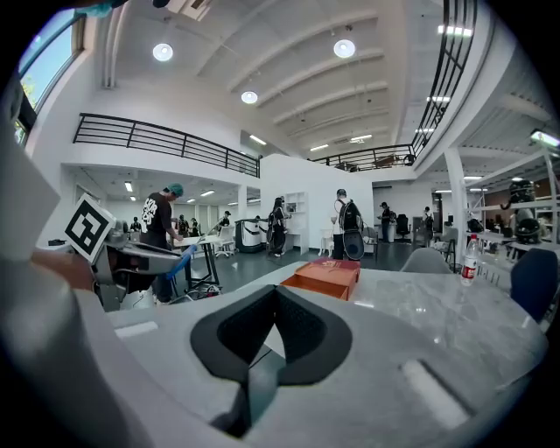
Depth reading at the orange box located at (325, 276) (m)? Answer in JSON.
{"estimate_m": 0.52}
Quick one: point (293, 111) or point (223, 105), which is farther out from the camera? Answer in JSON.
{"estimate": "point (293, 111)"}
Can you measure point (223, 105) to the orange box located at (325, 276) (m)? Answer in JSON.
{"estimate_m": 6.25}
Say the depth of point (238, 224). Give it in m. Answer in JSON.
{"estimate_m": 4.05}
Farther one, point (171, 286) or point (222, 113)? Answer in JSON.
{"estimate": "point (222, 113)"}
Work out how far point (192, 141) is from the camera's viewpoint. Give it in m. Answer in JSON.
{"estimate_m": 3.22}
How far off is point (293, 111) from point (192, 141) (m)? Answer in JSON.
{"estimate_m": 4.61}
